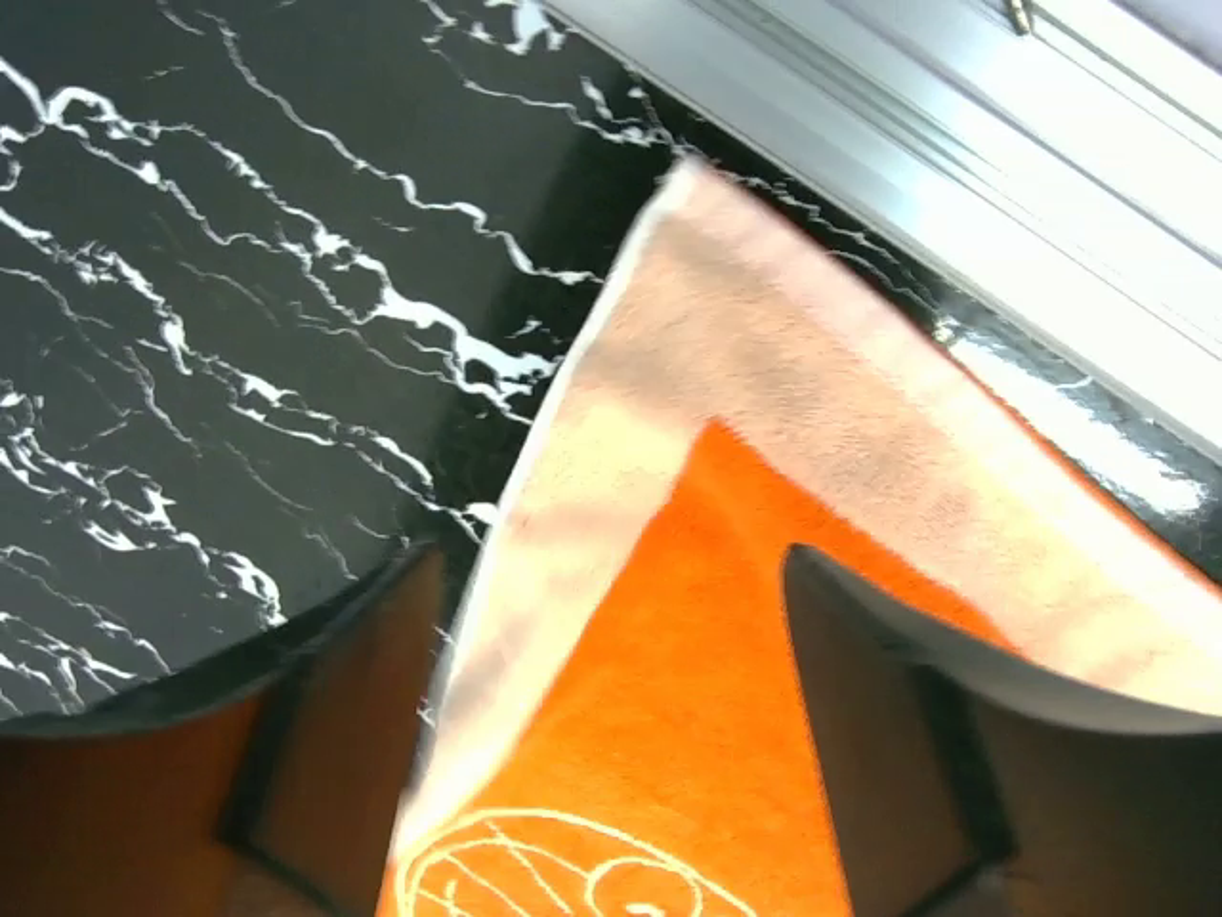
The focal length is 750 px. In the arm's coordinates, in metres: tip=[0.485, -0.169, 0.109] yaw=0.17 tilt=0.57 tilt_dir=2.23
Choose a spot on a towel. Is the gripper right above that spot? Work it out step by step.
Towel: pixel (745, 405)
Spot straight below the gripper: (699, 424)
Offset right in the image ≈ 0.014 m
Offset up in the image ≈ 0.008 m
Image right, in the arm's axes = (cos(yaw), sin(yaw)) = (cos(0.17), sin(0.17)) = (0.986, 0.169)
Image up, in the arm's axes = (-sin(yaw), cos(yaw)) = (-0.169, 0.986)
Move = offset right * image right + offset up * image up = 0.014 * (0.986, 0.169) + 0.008 * (-0.169, 0.986) = (0.012, 0.010) m
New position = tip + move = (0.485, -0.169) + (0.012, 0.010) = (0.497, -0.159) m
Distance to move = sqrt(0.012^2 + 0.010^2) = 0.016 m
Lined up (within 0.02 m)? 0.016 < 0.02, so yes
